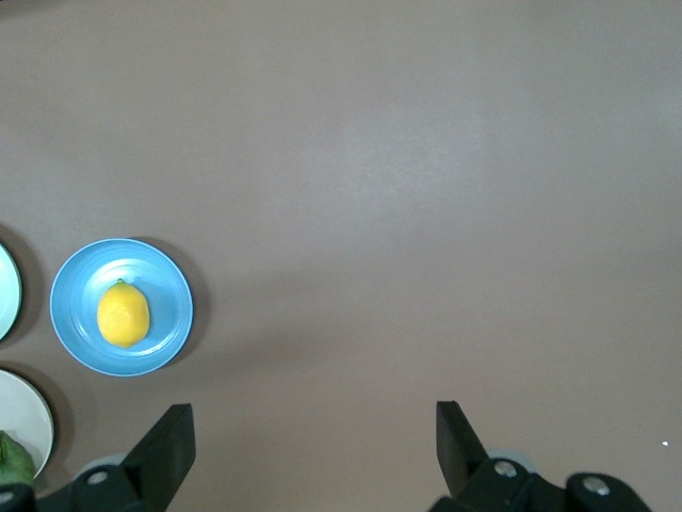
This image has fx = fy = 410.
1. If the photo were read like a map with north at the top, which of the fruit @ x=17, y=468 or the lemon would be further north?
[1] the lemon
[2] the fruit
[1]
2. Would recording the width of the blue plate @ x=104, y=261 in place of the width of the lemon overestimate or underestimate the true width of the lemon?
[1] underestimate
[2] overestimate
[2]
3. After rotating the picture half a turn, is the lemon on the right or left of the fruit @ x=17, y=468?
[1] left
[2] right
[1]
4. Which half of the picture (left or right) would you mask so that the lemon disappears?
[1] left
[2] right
[1]
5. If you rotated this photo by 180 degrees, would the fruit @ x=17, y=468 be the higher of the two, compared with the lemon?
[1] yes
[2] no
[1]
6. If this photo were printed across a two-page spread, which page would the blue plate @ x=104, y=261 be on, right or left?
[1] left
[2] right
[1]
